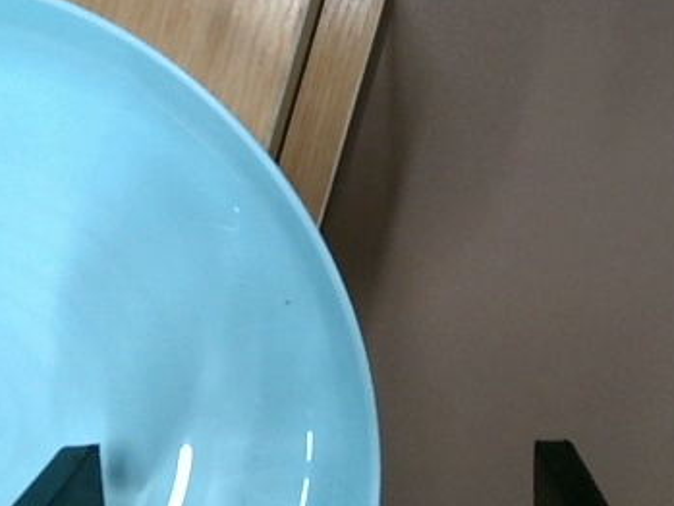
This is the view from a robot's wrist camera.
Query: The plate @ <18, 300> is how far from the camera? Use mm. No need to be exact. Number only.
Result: 154
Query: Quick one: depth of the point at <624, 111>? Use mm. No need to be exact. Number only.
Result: 299
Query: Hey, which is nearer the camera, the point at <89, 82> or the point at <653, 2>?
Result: point at <89, 82>
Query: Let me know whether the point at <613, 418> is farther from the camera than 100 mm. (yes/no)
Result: yes
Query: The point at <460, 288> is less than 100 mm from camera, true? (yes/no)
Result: no
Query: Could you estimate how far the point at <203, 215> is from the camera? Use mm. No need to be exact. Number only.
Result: 143
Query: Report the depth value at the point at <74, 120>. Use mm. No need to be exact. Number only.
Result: 145
